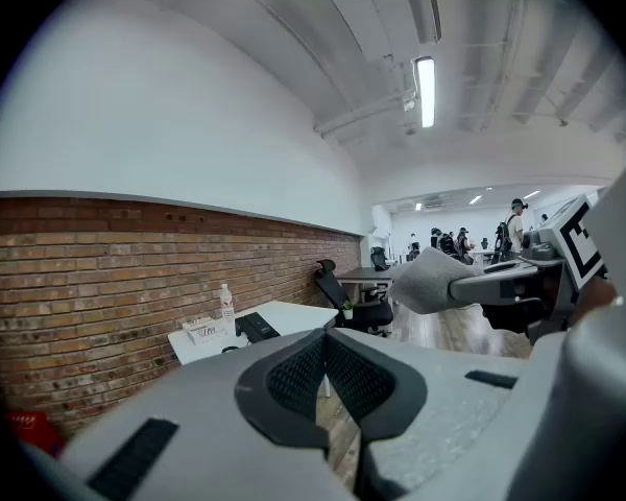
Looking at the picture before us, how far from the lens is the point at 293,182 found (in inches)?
55.96

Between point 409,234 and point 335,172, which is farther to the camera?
point 409,234

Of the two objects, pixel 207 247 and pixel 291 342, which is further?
pixel 207 247

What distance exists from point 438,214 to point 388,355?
6.078 meters

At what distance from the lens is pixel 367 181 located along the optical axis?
3287 mm

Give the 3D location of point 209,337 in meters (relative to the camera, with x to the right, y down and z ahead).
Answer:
(-0.491, 0.405, 0.615)

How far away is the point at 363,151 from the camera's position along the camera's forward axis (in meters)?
2.882

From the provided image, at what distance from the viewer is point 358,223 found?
2.883m

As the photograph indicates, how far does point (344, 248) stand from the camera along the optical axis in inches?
103.26

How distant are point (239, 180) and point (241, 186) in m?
0.045

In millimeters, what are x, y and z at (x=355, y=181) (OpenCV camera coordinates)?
(864, -1446, 3049)

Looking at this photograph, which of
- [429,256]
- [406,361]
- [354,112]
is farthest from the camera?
[354,112]

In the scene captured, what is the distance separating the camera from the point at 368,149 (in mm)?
2815

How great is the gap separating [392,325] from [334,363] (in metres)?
2.497

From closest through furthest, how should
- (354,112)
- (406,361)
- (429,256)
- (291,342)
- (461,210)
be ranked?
(406,361) → (291,342) → (429,256) → (354,112) → (461,210)

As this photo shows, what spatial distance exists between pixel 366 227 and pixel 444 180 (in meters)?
1.872

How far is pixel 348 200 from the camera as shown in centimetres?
259.9

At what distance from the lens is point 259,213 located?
1.081 m

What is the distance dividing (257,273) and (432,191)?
10.896 feet

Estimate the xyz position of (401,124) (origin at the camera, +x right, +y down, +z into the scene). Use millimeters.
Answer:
(1425, -2095, 1978)

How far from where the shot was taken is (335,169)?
88.33 inches

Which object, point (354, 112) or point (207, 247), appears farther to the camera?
point (354, 112)

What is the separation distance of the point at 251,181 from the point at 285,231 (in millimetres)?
571
